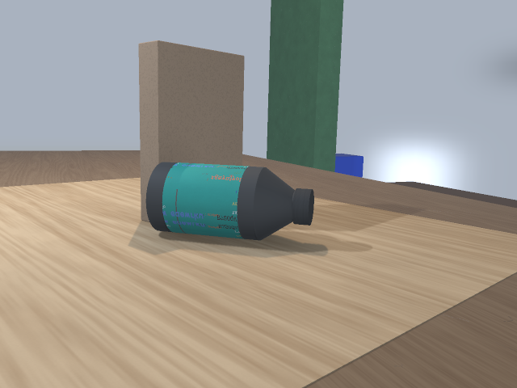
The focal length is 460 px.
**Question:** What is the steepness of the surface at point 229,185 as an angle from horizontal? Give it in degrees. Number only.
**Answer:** 56

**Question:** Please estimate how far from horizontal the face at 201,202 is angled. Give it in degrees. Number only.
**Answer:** 84

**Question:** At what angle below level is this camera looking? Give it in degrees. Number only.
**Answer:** 9

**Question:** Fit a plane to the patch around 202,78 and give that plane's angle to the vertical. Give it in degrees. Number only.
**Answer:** 0

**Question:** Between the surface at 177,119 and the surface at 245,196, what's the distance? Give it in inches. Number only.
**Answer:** 5

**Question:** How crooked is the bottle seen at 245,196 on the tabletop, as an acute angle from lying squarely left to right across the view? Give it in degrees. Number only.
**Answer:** 15

